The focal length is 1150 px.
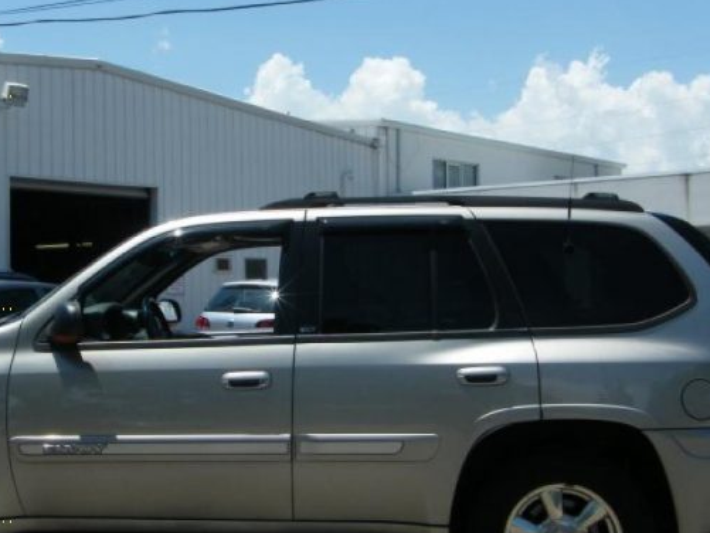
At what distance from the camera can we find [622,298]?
5280 millimetres

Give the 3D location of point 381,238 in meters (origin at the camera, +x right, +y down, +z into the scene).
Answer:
(0.13, -0.13, 5.43)

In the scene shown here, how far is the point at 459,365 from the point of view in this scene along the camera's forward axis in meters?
5.09

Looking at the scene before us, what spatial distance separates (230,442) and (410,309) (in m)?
1.02

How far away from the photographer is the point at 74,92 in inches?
1023

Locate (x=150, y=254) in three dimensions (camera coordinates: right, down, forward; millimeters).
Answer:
(-999, -58, 5579)

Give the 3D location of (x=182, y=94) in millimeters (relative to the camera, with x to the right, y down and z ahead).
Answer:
(-4296, -4283, 28286)

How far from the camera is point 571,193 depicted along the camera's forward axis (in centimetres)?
2926

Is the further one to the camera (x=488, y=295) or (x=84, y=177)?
(x=84, y=177)

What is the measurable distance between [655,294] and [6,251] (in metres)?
21.1

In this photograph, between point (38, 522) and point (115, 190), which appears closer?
point (38, 522)

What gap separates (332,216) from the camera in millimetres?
5508

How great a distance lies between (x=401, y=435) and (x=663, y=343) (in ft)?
3.99

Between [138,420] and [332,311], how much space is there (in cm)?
101

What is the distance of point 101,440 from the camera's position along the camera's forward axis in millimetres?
5130

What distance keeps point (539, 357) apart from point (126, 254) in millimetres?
1990

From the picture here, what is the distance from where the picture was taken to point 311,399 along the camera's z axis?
5085 mm

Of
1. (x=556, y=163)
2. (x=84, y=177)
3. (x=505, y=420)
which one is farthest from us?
(x=556, y=163)

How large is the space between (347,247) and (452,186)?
34374 millimetres

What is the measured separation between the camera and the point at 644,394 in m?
5.04

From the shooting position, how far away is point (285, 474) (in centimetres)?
507

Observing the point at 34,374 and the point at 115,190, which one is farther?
the point at 115,190

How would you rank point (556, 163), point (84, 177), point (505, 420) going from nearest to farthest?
point (505, 420) < point (84, 177) < point (556, 163)
